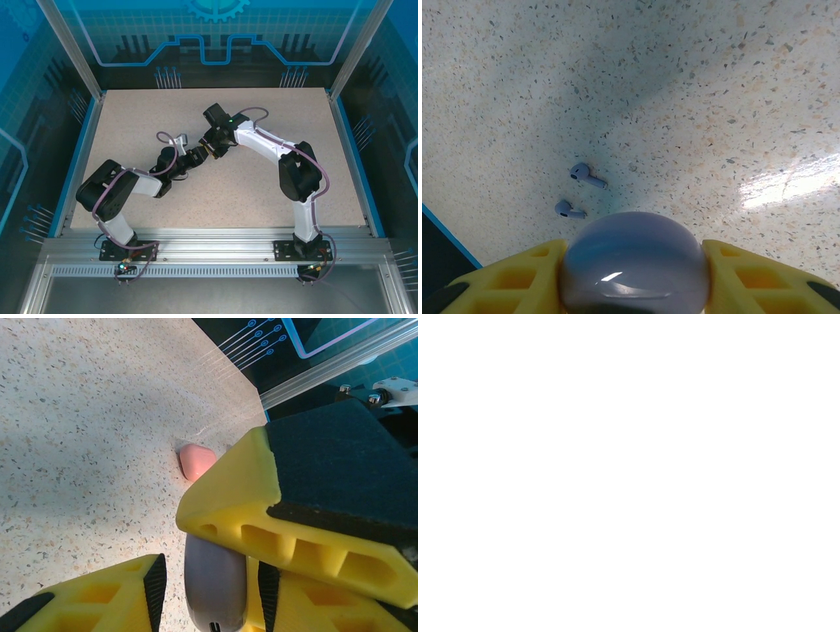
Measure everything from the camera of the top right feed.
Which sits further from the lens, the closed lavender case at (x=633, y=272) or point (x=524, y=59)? point (x=524, y=59)
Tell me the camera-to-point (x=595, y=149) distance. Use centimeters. 20.8
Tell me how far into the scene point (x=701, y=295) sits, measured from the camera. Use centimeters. 7.7
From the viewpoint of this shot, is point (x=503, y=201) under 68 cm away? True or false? True.
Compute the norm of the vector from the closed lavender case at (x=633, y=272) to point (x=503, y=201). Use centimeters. 29.9
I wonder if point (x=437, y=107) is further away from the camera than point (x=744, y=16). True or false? True.
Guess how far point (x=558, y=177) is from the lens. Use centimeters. 24.7
